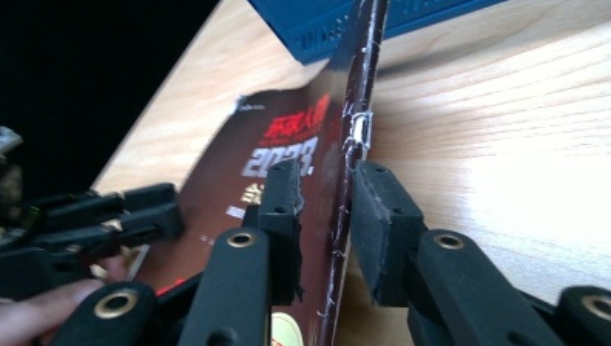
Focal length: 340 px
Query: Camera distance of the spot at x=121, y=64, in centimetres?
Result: Approx. 104.0 centimetres
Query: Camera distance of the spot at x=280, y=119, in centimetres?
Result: Approx. 24.8 centimetres
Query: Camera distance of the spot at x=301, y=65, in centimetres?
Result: Approx. 27.6 centimetres
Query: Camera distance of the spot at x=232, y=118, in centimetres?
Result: Approx. 30.1 centimetres
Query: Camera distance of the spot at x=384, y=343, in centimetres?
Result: Approx. 12.1 centimetres
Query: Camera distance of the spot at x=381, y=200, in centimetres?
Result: Approx. 7.8 centimetres
